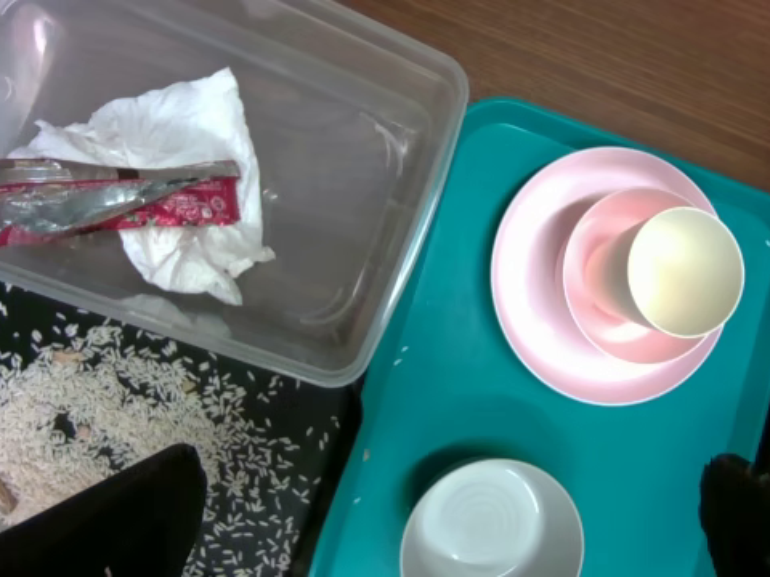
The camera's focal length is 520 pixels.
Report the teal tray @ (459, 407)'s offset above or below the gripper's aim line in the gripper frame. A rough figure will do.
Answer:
0.17 meters down
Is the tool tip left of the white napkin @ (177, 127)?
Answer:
no
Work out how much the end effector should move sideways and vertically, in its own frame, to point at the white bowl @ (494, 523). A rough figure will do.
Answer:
0.03 meters right, 0.24 meters down
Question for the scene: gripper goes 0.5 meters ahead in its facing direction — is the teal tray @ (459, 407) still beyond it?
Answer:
no
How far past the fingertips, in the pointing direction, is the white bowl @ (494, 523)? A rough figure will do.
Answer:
0.19 meters
